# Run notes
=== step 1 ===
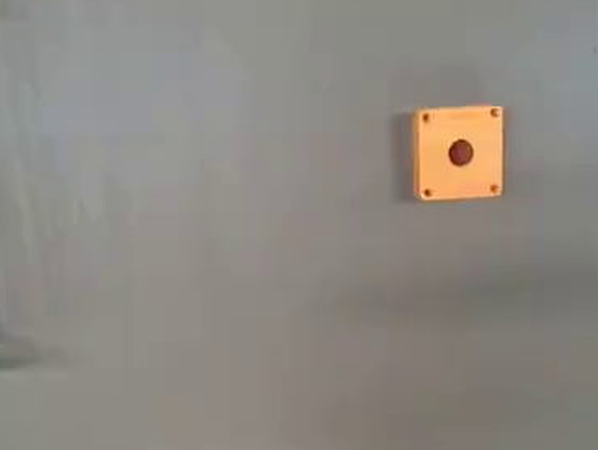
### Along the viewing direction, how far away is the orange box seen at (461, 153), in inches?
22.3 inches

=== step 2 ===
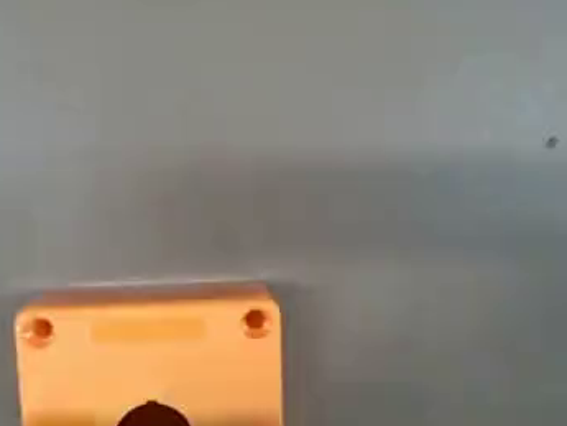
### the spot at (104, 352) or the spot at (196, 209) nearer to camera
The spot at (104, 352)

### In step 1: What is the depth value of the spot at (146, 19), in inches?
22.5 inches

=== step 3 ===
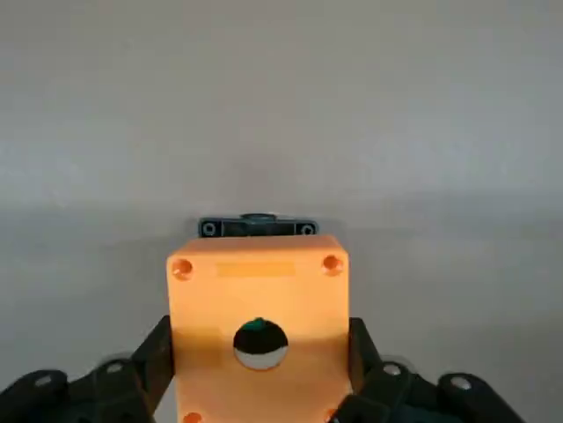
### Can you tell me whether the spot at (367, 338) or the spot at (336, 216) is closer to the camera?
The spot at (367, 338)

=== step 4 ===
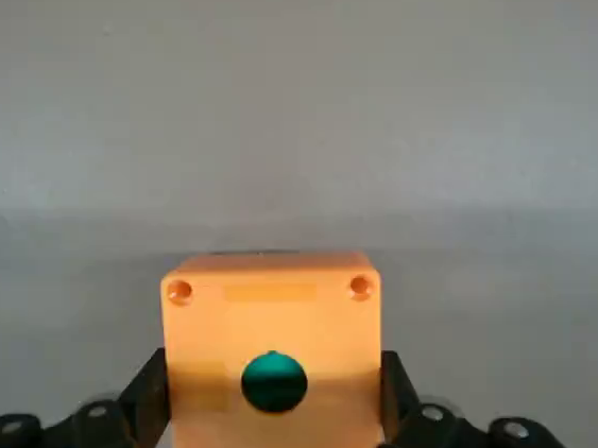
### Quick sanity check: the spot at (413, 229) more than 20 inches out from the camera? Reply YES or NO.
NO

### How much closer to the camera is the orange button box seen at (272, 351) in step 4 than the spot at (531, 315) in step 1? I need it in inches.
18.7 inches

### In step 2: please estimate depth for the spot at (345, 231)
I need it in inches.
7.9 inches

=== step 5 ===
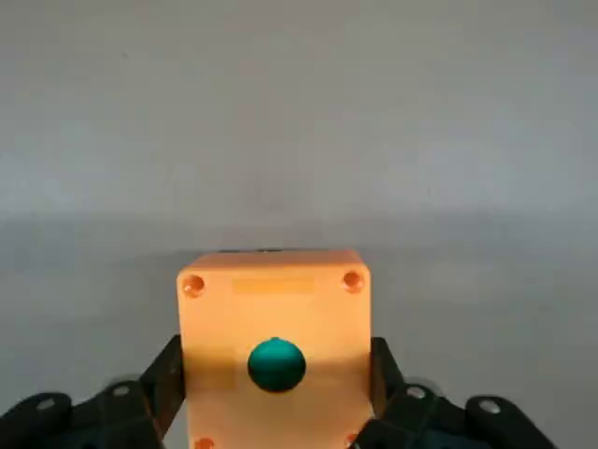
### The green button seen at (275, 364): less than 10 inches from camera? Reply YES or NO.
YES

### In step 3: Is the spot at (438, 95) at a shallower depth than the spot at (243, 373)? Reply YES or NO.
NO

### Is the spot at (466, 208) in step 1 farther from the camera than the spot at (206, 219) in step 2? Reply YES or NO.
YES

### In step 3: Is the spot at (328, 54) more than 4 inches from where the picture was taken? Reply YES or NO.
YES

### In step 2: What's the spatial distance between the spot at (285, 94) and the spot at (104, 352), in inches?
3.6 inches

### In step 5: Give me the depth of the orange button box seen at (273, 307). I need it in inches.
5.4 inches

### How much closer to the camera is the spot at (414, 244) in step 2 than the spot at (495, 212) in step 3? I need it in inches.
1.3 inches

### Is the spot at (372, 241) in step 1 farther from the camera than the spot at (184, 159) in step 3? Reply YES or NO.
YES

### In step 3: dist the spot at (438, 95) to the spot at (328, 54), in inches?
3.1 inches

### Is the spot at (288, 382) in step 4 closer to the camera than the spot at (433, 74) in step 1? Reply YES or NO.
YES

